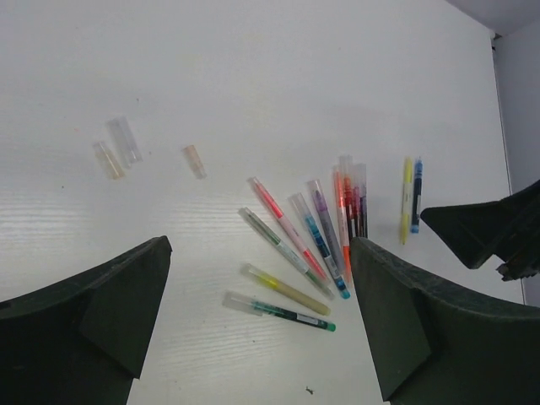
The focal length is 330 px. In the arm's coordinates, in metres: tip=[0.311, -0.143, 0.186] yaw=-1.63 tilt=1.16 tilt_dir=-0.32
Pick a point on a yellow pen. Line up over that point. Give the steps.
Yellow pen: pixel (248, 270)
Spot straight below the gripper: (165, 259)
Gap right in the picture ≈ 0.084 m
Gap up in the picture ≈ -0.009 m
Picture right, in the arm's axes = (cos(yaw), sin(yaw)) = (cos(-1.63), sin(-1.63)) = (-0.059, -0.998)
Picture up, in the arm's axes = (-sin(yaw), cos(yaw)) = (0.998, -0.059)
Move = gap right × picture right + gap up × picture up = 0.084 × (-0.059, -0.998) + (-0.009) × (0.998, -0.059) = (-0.014, -0.083) m
New position = tip + move = (0.311, -0.143) + (-0.014, -0.083) = (0.297, -0.226) m
Distance to move = √((-0.014)² + (-0.083)²) = 0.084 m
Already lined up (within 0.02 m)? 0.084 ≥ 0.02, so no
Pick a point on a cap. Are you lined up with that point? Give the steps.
Cap: pixel (237, 301)
Spot straight below the gripper: (165, 259)
Gap right in the picture ≈ 0.072 m
Gap up in the picture ≈ -0.040 m
Picture right, in the arm's axes = (cos(yaw), sin(yaw)) = (cos(-1.63), sin(-1.63)) = (-0.059, -0.998)
Picture up, in the arm's axes = (-sin(yaw), cos(yaw)) = (0.998, -0.059)
Move = gap right × picture right + gap up × picture up = 0.072 × (-0.059, -0.998) + (-0.040) × (0.998, -0.059) = (-0.044, -0.069) m
New position = tip + move = (0.311, -0.143) + (-0.044, -0.069) = (0.267, -0.212) m
Distance to move = √((-0.044)² + (-0.069)²) = 0.082 m
Lined up (within 0.02 m)? 0.082 ≥ 0.02, so no
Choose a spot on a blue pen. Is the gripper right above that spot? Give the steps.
Blue pen: pixel (297, 200)
Spot straight below the gripper: (165, 259)
Gap right in the picture ≈ 0.145 m
Gap up in the picture ≈ 0.071 m
Picture right, in the arm's axes = (cos(yaw), sin(yaw)) = (cos(-1.63), sin(-1.63)) = (-0.059, -0.998)
Picture up, in the arm's axes = (-sin(yaw), cos(yaw)) = (0.998, -0.059)
Move = gap right × picture right + gap up × picture up = 0.145 × (-0.059, -0.998) + 0.071 × (0.998, -0.059) = (0.062, -0.149) m
New position = tip + move = (0.311, -0.143) + (0.062, -0.149) = (0.373, -0.292) m
Distance to move = √(0.062² + (-0.149)²) = 0.161 m
Lined up (within 0.02 m)? 0.161 ≥ 0.02, so no
